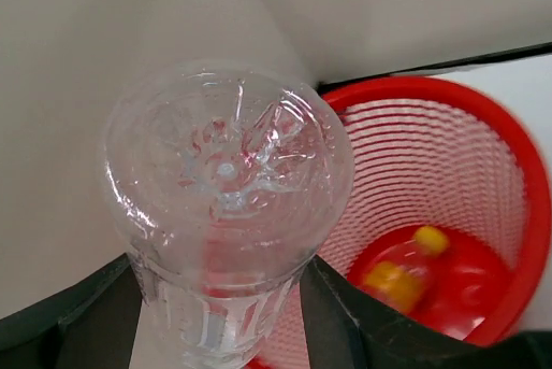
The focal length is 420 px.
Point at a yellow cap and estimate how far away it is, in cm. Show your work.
Location: (431, 238)
Edge pixels: (418, 228), (445, 249)
Apparent span = sqrt((445 - 418)**2 + (249 - 228)**2) = 34 px
Actual span ~ 3.4 cm
Depth = focal length * actual span / apparent span = 420 * 3.4 / 34 = 42.0 cm
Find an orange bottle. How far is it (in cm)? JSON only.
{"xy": [400, 279], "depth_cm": 42.9}
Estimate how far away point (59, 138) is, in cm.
39.4
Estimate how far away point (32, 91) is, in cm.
37.5
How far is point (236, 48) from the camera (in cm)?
57.8
